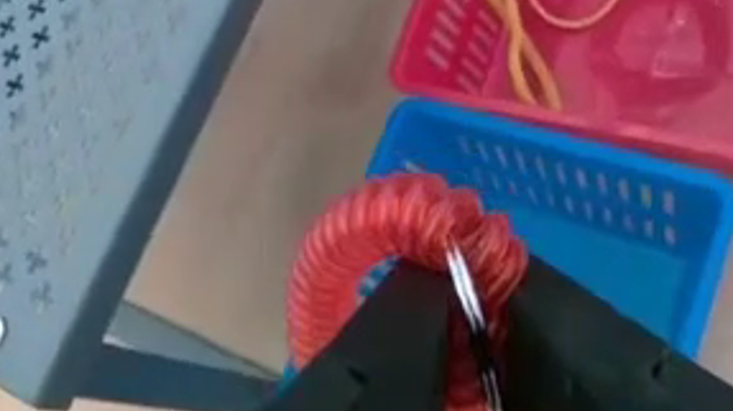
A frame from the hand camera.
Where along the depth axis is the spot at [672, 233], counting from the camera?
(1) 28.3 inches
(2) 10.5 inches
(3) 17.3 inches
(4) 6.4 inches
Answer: 2
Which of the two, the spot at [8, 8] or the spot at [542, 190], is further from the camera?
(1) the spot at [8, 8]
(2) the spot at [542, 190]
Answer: 2
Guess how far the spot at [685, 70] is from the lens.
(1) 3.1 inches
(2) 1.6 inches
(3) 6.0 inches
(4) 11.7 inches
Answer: 4
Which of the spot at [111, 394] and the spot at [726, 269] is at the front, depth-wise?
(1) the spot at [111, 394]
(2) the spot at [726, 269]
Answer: 1
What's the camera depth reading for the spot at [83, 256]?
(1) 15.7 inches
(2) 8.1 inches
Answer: 2
